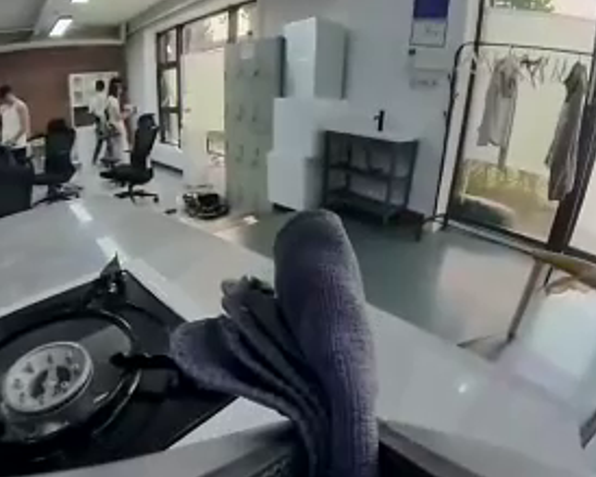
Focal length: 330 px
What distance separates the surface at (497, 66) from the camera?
1.76 m
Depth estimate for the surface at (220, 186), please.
4.30 m
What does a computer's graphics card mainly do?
It produces the images that are shown on the screen.
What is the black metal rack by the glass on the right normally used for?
It is normally used for hanging up clothes.
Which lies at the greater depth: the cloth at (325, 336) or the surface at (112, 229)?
The surface at (112, 229)
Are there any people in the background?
Yes, a few people are standing at the far left of the room.
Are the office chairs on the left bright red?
No, the office chairs are black.
